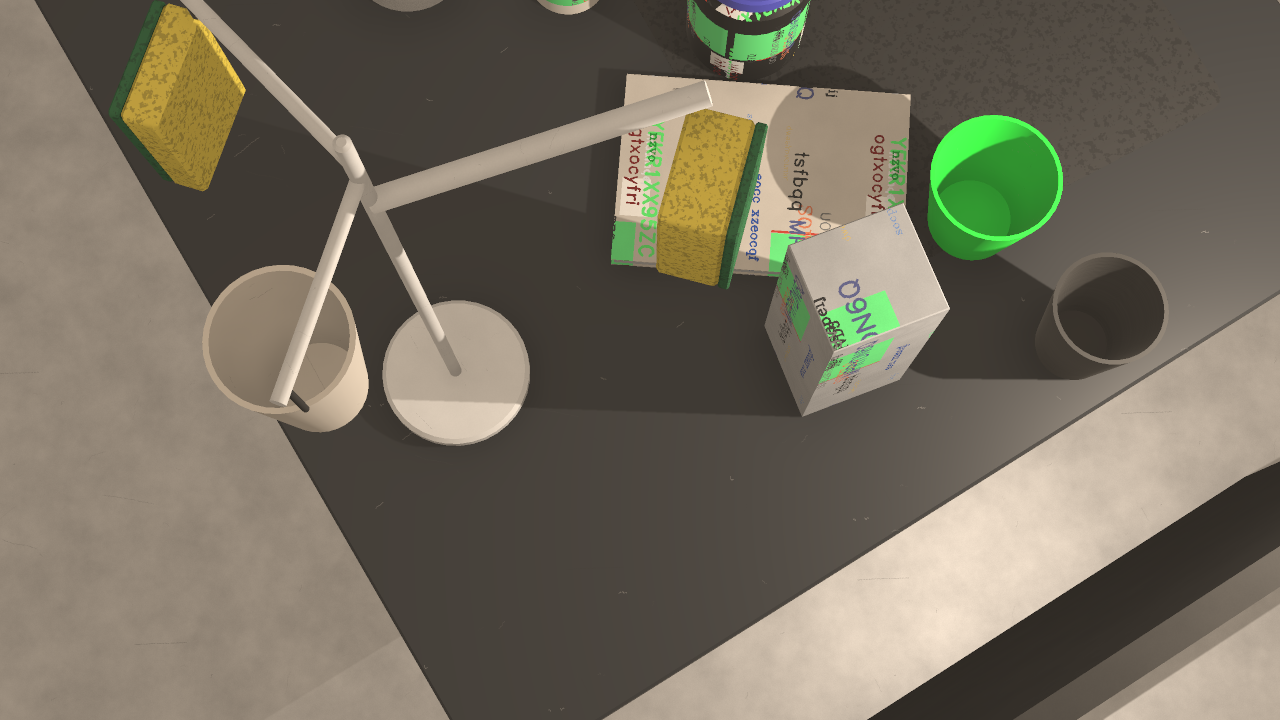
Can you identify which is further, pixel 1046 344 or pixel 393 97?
pixel 393 97

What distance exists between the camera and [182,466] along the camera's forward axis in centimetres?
181.3

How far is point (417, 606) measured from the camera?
1.15 metres

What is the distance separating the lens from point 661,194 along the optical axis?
1208 mm

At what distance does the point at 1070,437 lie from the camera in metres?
1.82

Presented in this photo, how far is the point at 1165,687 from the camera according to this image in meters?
1.76

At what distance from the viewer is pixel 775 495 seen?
1172 millimetres

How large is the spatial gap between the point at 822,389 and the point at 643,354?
15.2 cm

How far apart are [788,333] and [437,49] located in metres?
0.36

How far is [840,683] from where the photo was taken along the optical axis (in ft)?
5.77

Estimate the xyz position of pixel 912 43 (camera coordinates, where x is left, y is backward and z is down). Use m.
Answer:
(-0.205, -1.248, -0.238)

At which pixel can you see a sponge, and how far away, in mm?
[177,96], 811 mm

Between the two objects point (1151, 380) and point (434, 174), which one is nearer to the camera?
point (434, 174)

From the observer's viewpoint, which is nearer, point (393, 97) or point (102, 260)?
point (393, 97)

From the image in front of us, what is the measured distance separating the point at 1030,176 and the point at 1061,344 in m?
0.13

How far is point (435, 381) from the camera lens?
117.6 cm

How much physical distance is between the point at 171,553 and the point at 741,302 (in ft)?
2.83

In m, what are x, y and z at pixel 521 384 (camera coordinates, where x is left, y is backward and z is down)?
(0.084, -1.176, 0.017)
